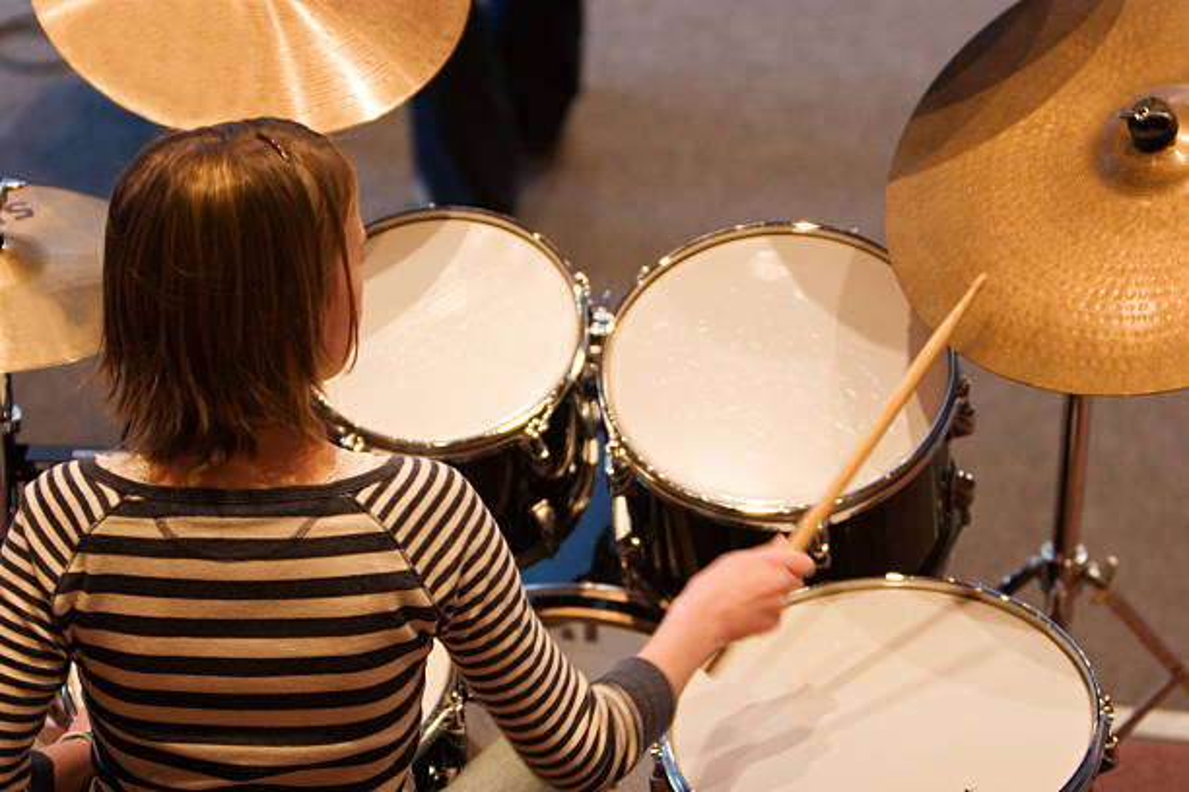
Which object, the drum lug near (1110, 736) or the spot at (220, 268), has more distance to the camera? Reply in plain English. The drum lug near (1110, 736) is deeper.
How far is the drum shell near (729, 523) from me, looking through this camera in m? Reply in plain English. That's 2.02 meters.
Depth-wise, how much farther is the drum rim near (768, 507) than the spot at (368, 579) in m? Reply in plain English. That's about 0.50 meters.
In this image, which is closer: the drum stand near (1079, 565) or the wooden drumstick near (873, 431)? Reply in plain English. The wooden drumstick is nearer the lens.
